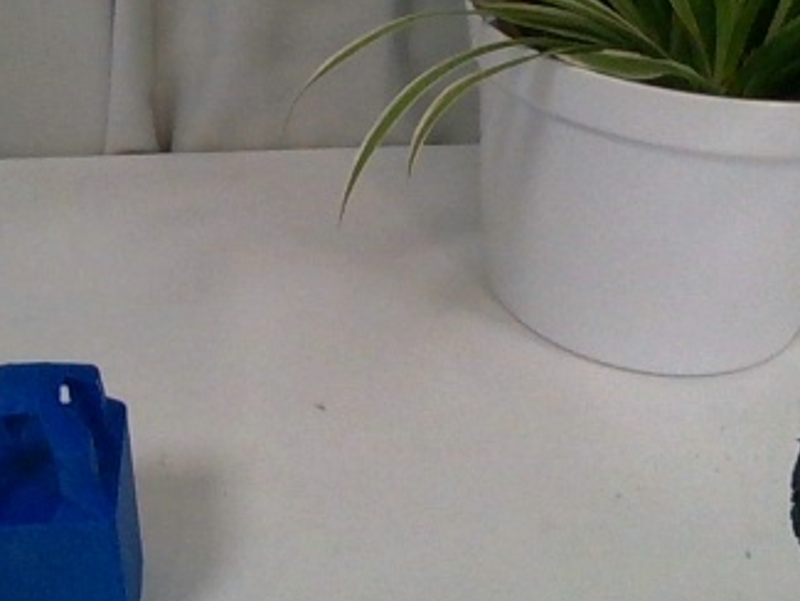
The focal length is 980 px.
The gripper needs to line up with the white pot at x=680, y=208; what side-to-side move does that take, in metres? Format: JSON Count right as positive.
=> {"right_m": 0.134}
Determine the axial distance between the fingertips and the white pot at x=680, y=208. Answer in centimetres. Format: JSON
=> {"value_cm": 23.3}
